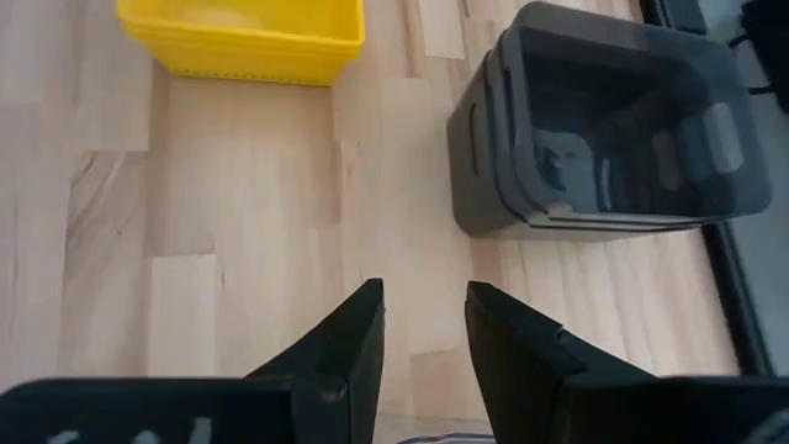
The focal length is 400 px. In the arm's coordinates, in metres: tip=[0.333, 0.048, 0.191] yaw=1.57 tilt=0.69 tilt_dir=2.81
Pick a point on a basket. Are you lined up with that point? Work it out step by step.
Basket: pixel (266, 41)
Where the gripper would land, going straight down: (336, 323)
Error right in the image ≈ -0.063 m
Error up in the image ≈ 0.177 m
Image right, in the arm's axes = (cos(yaw), sin(yaw)) = (cos(1.57), sin(1.57)) = (0.001, 1.000)
Image up, in the arm's axes = (-sin(yaw), cos(yaw)) = (-1.000, 0.001)
Move = error right * image right + error up * image up = -0.063 * (0.001, 1.000) + 0.177 * (-1.000, 0.001) = (-0.177, -0.063) m
New position = tip + move = (0.333, 0.048) + (-0.177, -0.063) = (0.156, -0.015) m
Length of the move = sqrt((-0.177)^2 + (-0.063)^2) = 0.188 m
Lined up (within 0.02 m)? 0.188 >= 0.02, so no
